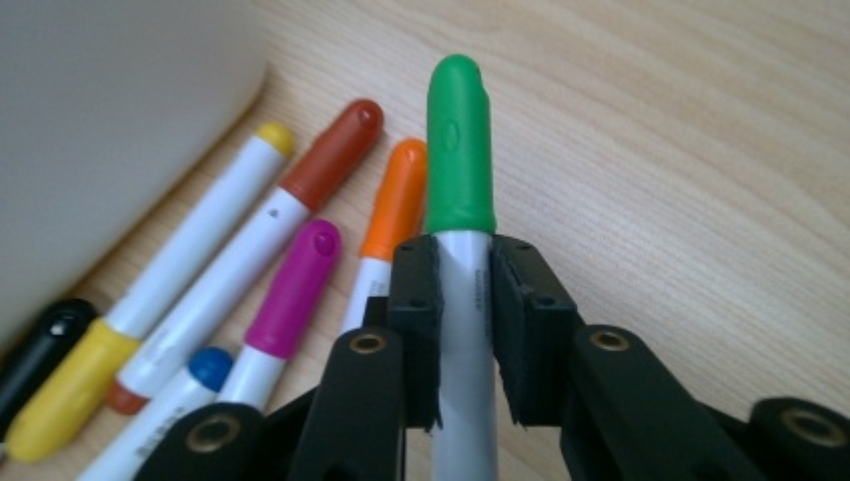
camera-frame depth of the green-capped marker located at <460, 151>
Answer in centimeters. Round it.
That's 10cm.
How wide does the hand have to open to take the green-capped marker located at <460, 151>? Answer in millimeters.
Best guess: 15mm.
